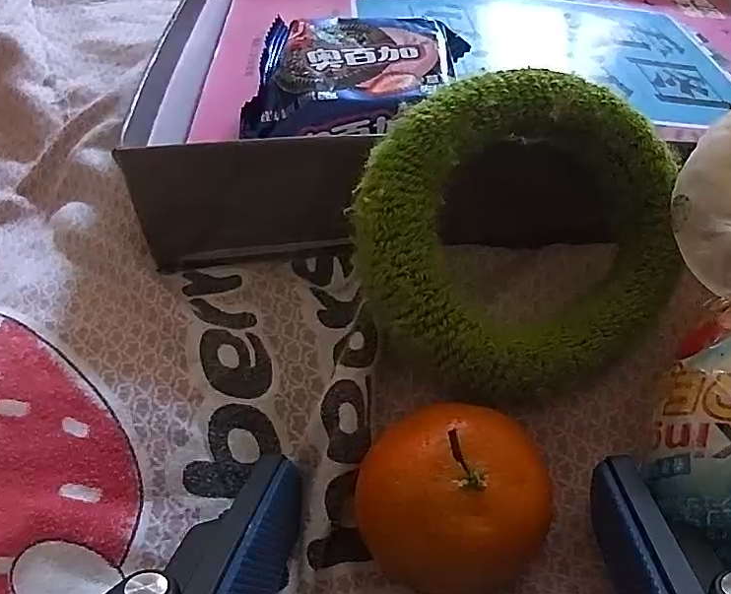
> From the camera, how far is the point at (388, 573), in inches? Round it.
Its depth is about 4 in.
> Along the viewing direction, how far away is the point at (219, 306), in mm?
I'd estimate 150 mm.
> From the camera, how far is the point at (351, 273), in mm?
It's roughly 156 mm from the lens.
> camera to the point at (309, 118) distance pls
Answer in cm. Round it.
16 cm.
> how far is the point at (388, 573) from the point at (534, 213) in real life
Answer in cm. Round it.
About 10 cm, straight-line.
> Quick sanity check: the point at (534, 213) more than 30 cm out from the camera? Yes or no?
No.
